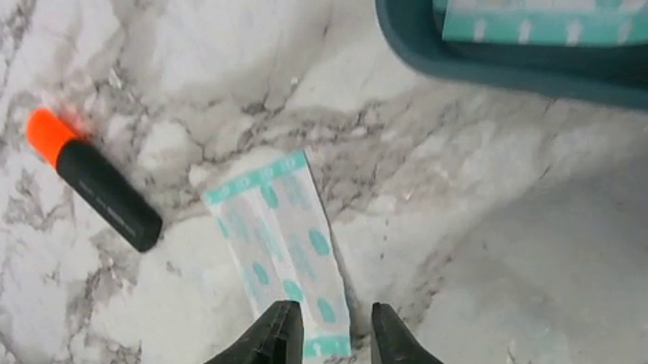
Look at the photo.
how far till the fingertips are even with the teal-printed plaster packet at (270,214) 0.084 m
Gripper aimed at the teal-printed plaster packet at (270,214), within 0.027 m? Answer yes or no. no
